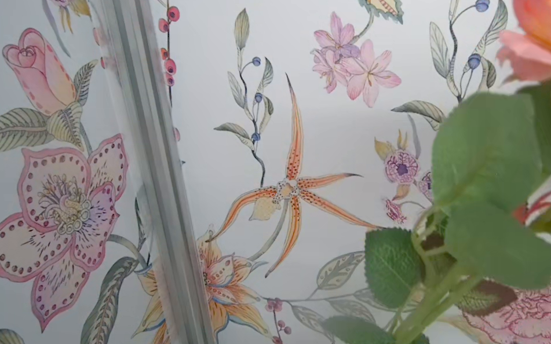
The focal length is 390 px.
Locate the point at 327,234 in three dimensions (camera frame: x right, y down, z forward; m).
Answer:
(0.067, 0.071, 0.478)

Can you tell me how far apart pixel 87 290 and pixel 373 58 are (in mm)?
365

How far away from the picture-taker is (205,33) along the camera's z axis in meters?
0.431

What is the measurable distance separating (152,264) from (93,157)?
0.523 feet

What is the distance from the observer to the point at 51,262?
0.395 metres

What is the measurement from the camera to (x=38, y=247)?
0.381 meters

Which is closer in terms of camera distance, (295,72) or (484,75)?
(484,75)

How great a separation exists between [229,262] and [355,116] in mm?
267

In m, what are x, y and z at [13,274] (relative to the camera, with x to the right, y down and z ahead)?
(-0.212, 0.078, 0.364)

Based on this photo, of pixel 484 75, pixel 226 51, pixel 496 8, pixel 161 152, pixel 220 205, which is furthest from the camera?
pixel 220 205

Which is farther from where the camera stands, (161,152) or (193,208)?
(193,208)

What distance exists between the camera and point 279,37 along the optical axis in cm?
40.3

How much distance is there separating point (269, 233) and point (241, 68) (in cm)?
19.6

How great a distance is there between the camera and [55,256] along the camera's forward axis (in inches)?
15.71

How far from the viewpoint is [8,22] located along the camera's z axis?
33.8cm

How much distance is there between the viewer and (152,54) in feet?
1.485

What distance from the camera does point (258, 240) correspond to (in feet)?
1.703

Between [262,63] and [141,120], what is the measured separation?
0.151 m

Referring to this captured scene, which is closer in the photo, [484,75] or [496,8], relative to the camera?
[496,8]

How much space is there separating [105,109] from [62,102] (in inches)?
2.00

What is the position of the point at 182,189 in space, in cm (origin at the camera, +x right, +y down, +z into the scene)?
(-11.3, 2.0, 52.2)

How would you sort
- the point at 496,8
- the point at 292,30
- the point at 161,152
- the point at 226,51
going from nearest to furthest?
the point at 496,8
the point at 292,30
the point at 226,51
the point at 161,152

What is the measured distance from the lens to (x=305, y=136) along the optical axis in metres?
0.437
